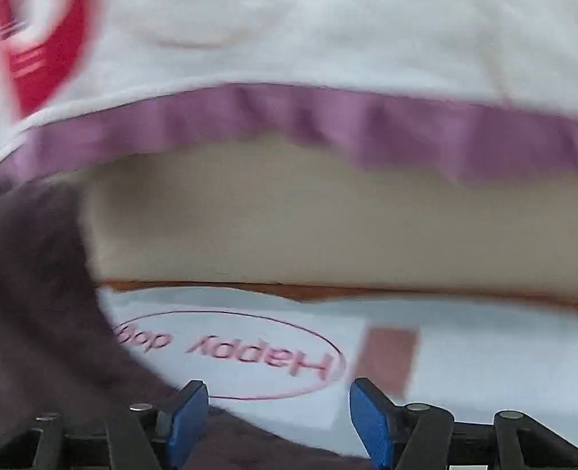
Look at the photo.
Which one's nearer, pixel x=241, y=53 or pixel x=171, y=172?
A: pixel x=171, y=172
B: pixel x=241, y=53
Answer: B
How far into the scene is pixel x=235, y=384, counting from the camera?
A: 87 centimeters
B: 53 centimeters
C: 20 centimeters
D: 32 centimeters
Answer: D
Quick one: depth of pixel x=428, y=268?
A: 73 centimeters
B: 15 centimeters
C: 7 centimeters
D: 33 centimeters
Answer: D
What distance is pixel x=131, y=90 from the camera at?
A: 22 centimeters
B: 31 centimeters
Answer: B
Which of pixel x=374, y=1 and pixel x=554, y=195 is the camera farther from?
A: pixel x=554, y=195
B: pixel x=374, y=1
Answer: A
